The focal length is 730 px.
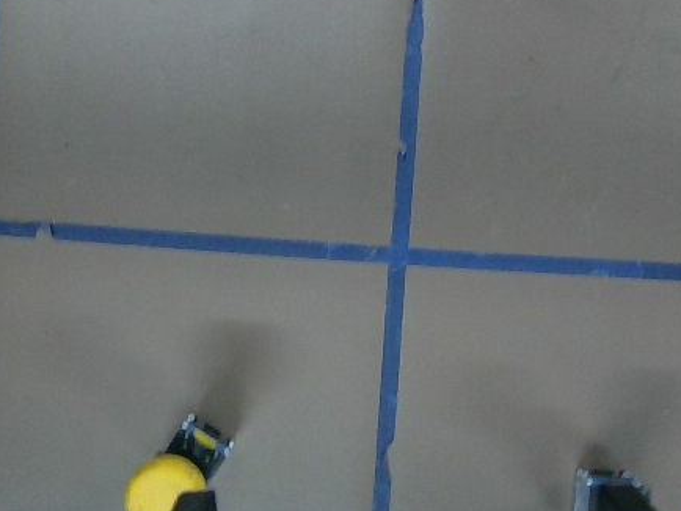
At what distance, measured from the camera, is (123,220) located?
422 mm

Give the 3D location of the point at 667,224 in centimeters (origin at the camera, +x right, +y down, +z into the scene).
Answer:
(18.5, -1.7, 40.9)

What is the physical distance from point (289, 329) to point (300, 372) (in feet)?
0.083

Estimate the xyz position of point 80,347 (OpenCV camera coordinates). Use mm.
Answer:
(-151, 53, 426)

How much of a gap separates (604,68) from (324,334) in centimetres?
21.9

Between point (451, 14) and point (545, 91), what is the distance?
0.069 meters

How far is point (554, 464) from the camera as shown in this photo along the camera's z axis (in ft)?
1.364

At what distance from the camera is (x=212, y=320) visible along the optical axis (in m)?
0.422

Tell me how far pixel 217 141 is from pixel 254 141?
0.071ft

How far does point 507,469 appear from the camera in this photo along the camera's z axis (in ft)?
1.368

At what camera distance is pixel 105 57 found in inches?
16.49

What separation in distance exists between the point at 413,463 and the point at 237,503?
0.105 m

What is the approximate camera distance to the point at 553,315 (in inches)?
16.27

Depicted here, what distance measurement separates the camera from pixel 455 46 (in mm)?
411

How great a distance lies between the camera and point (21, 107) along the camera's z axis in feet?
1.384

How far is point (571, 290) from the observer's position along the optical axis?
412mm

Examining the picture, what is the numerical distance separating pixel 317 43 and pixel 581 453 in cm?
27.9

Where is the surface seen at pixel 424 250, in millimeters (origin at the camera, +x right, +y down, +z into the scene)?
(48, -3, 415)
